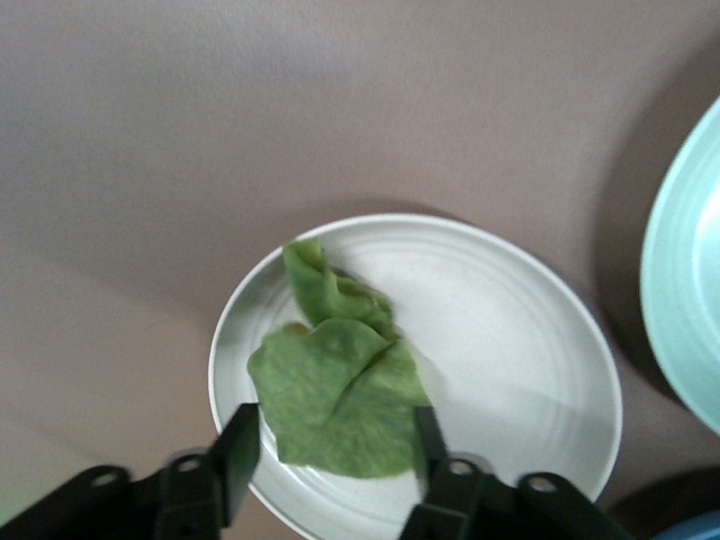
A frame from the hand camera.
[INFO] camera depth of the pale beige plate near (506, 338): 20.3 cm
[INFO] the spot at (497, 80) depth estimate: 18.2 cm
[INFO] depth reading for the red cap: not in the image
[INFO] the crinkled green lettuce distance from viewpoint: 21.7 cm
